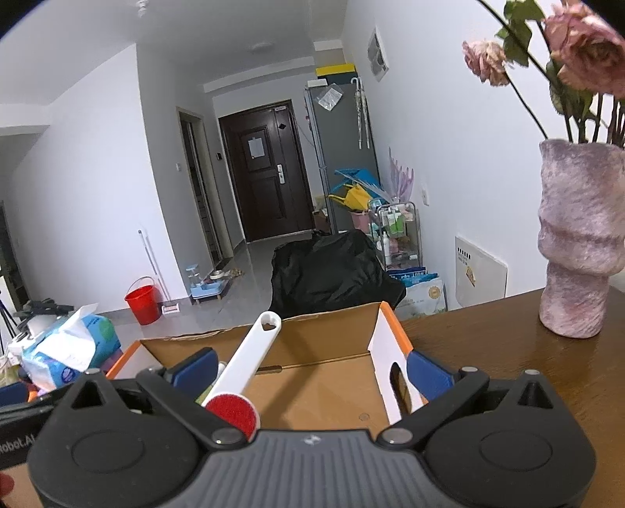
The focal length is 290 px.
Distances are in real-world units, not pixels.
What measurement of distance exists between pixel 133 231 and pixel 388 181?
2336mm

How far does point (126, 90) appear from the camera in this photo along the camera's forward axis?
5.972 ft

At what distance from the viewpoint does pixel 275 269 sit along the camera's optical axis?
1.324 metres

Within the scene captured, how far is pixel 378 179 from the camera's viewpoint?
8.572 ft

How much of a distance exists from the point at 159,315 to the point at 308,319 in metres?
2.678

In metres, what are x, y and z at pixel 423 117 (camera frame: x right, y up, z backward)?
(0.557, 0.839, -1.233)

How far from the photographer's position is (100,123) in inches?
75.08

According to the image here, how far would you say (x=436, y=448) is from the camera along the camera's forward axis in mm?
49

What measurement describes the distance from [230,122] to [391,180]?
3091mm

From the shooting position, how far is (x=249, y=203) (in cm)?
441.6

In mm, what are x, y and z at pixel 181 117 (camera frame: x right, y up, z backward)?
(-1601, 1995, -2852)

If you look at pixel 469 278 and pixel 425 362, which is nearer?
pixel 425 362

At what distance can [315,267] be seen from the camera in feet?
4.458

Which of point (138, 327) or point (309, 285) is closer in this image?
point (309, 285)

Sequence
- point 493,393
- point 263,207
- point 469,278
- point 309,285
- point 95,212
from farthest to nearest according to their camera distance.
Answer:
point 263,207 > point 95,212 > point 309,285 > point 469,278 > point 493,393

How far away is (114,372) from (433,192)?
1530mm

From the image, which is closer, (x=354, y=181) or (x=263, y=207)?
(x=354, y=181)

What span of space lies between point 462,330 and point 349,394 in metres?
0.179

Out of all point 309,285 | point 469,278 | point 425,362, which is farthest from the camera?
point 309,285

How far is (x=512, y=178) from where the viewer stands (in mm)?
696

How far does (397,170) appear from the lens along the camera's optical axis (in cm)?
195.1

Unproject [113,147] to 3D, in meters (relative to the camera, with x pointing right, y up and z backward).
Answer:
(-1.852, 1.248, -2.013)

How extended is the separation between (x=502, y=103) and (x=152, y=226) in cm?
265.2
